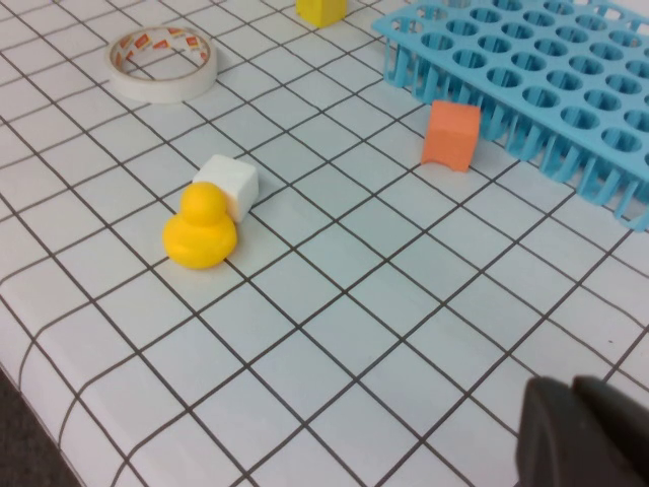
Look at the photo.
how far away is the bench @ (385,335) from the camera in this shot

roughly 36.3 cm

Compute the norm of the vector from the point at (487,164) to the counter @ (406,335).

roughly 17.7 cm

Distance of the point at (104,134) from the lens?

roughly 48.7 cm

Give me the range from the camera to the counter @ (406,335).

roughly 36.4 cm

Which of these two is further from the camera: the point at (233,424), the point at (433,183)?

the point at (433,183)

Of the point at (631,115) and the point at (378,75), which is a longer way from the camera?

the point at (378,75)

